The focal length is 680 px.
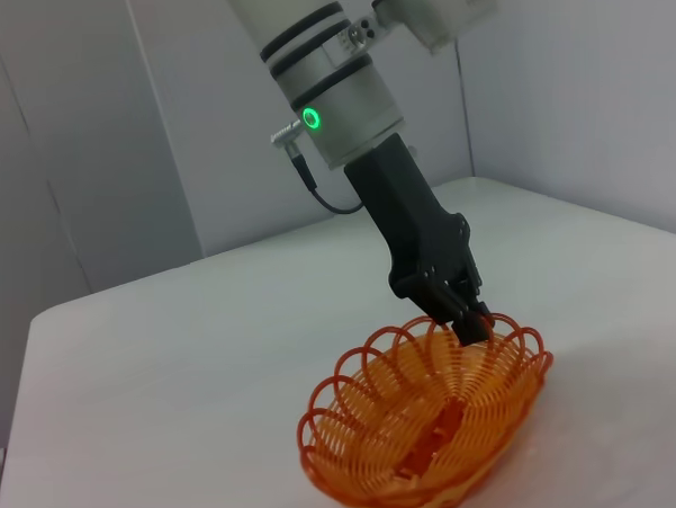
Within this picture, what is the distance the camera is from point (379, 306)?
0.624 m

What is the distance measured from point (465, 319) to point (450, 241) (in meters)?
0.051

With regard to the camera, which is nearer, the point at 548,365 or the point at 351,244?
the point at 548,365

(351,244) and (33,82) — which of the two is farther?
(33,82)

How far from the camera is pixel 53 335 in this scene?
0.735 m

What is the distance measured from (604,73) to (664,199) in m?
0.135

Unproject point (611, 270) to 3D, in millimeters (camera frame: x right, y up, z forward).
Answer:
(236, -15, 592)

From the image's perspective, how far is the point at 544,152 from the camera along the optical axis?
79.9cm

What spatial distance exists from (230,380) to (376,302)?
6.22 inches

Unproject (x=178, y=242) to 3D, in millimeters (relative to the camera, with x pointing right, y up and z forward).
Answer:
(-275, 19, 1175)

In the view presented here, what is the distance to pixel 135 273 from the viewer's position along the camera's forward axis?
1172 mm

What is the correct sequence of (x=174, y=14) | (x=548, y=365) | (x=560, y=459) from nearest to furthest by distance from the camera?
(x=560, y=459) → (x=548, y=365) → (x=174, y=14)

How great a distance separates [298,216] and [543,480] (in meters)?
0.589

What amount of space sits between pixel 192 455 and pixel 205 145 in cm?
47.0

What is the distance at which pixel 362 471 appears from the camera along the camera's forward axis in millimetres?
398

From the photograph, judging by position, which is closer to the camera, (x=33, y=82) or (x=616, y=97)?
(x=616, y=97)

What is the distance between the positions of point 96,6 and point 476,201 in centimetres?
64.2

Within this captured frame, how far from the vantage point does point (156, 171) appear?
112.8cm

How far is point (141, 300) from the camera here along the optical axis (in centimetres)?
78.0

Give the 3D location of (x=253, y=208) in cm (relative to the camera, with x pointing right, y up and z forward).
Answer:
(-11.0, 5.9, 89.0)

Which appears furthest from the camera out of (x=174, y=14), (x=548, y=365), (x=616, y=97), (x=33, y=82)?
(x=33, y=82)

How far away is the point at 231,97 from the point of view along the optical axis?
2.752 ft

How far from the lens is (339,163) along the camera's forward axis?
420mm
